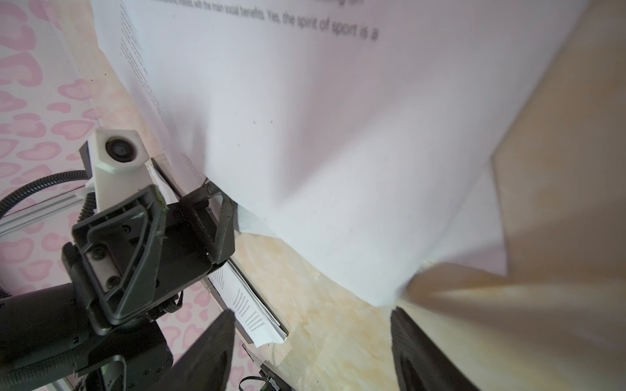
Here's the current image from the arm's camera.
Looking at this photo, what's the depth of point (473, 280)?
2.8 inches
Which is the far one, point (116, 235) or point (227, 74)?
point (116, 235)
How far from the camera would you say point (112, 74) is?
9.9 inches
